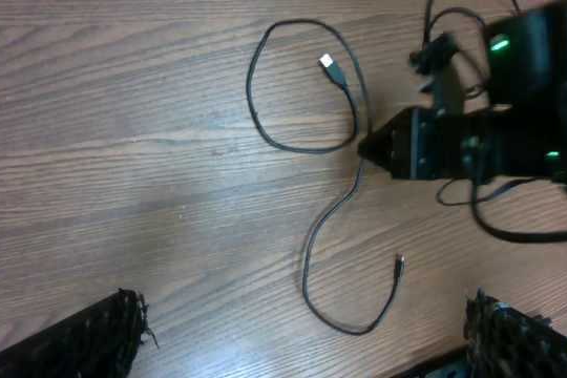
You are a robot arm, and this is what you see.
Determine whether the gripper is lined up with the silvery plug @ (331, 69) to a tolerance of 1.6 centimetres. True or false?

false

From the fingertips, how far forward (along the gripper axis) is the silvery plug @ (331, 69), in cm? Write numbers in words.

thirty-nine centimetres

